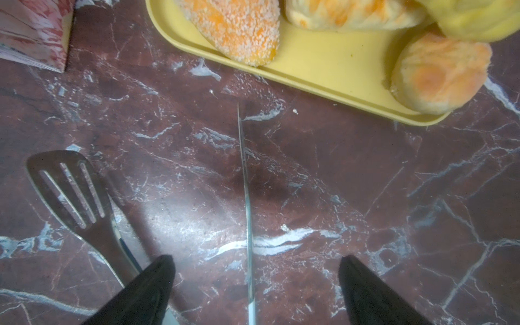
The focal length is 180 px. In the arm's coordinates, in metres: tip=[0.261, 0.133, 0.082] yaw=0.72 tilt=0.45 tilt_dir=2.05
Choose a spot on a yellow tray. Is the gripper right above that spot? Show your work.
Yellow tray: pixel (336, 65)
Spot straight below the gripper: (247, 217)
Gap right in the image ≈ 0.077 m
Gap up in the image ≈ 0.128 m
Image right, in the arm's axes = (cos(yaw), sin(yaw)) = (cos(0.72), sin(0.72)) = (0.752, 0.659)
Image up, in the arm's axes = (-sin(yaw), cos(yaw)) = (-0.659, 0.752)
Move = gap right × image right + gap up × image up = 0.077 × (0.752, 0.659) + 0.128 × (-0.659, 0.752) = (-0.026, 0.147) m
New position = tip + move = (0.261, 0.133) + (-0.026, 0.147) = (0.235, 0.280) m
Distance to move = √((-0.026)² + 0.147²) = 0.149 m
Lined up (within 0.02 m)? 0.149 ≥ 0.02, so no
